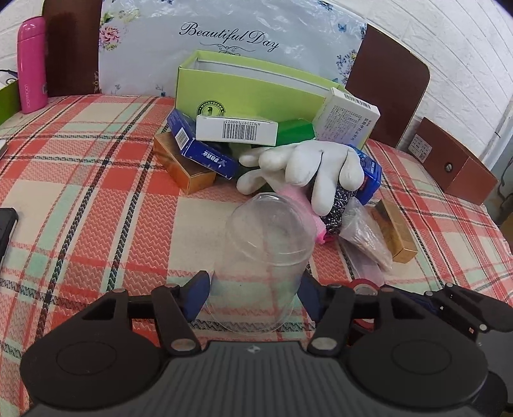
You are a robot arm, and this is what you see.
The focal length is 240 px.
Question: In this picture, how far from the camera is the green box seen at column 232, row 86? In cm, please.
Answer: 25.1 centimeters

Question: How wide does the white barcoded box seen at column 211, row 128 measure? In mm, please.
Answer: 20 millimeters

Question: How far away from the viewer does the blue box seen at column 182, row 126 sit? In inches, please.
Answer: 8.3 inches

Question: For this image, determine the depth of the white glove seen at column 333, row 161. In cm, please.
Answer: 20.2 centimeters

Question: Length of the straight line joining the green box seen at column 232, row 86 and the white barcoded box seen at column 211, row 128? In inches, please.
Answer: 4.5 inches

